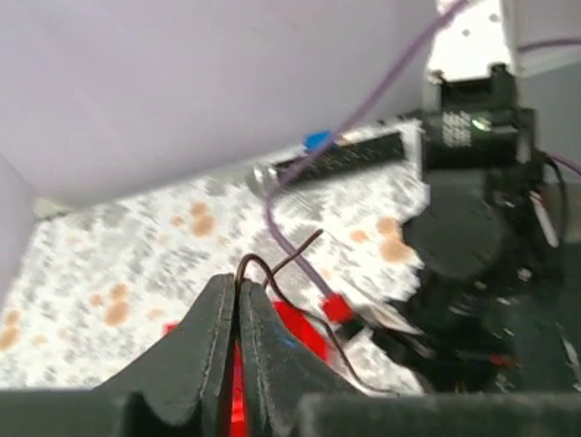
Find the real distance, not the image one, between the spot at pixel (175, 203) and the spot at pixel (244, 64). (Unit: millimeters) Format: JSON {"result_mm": 251}
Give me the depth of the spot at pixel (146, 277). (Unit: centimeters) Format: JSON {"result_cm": 84.5}
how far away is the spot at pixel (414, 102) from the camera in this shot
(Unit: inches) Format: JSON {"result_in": 35.4}
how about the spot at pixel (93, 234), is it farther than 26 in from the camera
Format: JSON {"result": true}
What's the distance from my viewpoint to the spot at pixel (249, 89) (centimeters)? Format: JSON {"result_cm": 88.1}
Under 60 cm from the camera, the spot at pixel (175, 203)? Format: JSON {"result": false}
